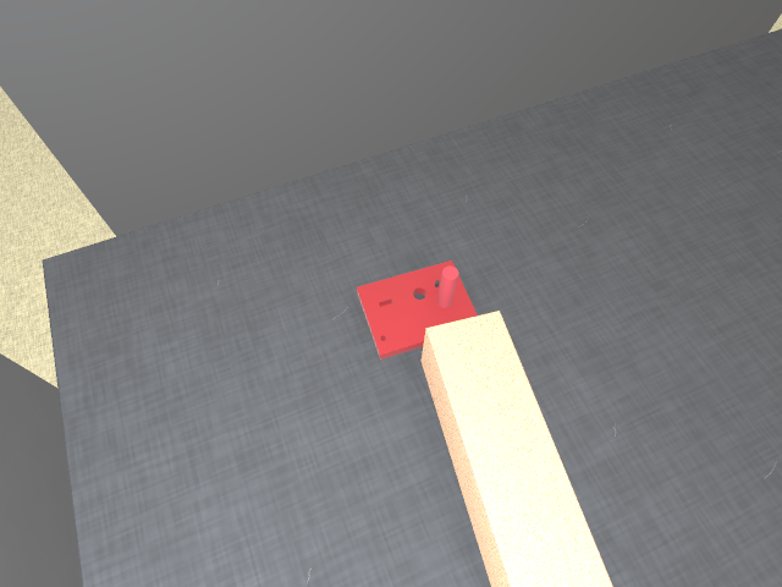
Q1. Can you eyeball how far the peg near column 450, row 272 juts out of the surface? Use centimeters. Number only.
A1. 5.9

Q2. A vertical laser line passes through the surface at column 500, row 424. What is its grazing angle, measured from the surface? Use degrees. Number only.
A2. 90

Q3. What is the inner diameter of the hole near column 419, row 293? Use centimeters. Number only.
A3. 1.5

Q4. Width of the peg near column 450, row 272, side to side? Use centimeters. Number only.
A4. 1.6

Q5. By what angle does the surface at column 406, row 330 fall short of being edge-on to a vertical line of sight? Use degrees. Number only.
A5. 90

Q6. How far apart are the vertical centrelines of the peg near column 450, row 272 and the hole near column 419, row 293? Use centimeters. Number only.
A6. 2.8

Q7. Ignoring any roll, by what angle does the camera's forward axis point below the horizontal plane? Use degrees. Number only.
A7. 61

